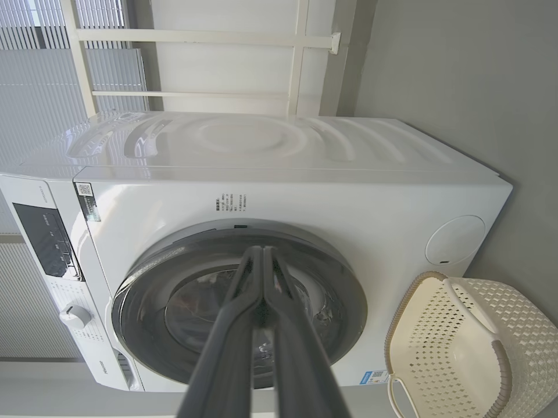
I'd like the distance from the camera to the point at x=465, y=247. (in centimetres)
51.0 cm from the camera.
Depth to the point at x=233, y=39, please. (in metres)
0.949 m, roughly.
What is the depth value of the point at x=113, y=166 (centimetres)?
The depth is 40.3 cm.
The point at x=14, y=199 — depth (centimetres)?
I'd estimate 38.0 cm.
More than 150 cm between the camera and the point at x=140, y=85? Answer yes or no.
no
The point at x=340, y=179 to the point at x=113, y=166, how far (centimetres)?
That's roughly 33.9 cm.
